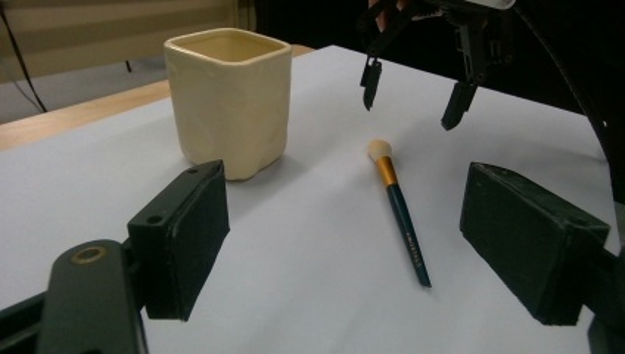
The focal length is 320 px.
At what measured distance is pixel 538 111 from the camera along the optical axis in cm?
49.5

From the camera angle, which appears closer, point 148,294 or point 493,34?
point 148,294

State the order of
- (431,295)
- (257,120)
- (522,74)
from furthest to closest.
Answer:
1. (522,74)
2. (257,120)
3. (431,295)

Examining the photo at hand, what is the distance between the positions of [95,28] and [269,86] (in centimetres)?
148.0

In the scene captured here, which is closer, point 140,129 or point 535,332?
point 535,332

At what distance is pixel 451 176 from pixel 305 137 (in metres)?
0.164

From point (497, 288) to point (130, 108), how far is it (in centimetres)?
46.2

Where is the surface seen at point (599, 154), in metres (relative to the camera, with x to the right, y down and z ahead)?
(0.364, -0.029, 0.402)

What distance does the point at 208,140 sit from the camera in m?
0.268

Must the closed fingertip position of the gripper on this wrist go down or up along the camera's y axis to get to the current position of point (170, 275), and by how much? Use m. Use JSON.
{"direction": "down", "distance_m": 0.019}

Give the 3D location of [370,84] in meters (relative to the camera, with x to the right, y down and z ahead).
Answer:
(0.049, -0.077, 0.266)

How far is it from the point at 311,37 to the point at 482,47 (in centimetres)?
118.7

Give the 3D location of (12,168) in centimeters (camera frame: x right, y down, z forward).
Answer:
(-26.7, -0.7, 28.3)

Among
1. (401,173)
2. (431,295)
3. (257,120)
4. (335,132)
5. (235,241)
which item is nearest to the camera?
(431,295)

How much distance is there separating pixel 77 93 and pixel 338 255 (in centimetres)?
221.9

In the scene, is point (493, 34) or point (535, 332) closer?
point (535, 332)

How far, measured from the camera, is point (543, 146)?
40.6 cm

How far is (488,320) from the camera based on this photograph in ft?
0.686

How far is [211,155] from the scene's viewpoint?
27.7cm

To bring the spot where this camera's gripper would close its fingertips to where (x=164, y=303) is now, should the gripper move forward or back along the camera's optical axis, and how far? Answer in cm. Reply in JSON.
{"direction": "back", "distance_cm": 4.1}

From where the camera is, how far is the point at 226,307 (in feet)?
0.655

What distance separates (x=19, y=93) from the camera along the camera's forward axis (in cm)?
167.0

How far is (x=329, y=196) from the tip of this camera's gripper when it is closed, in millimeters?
182

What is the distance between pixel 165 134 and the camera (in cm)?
34.9

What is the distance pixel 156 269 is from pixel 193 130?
22.3 centimetres

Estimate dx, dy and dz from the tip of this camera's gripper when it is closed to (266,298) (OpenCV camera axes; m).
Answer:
(-0.040, 0.077, 0.096)

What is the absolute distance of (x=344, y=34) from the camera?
118.0cm
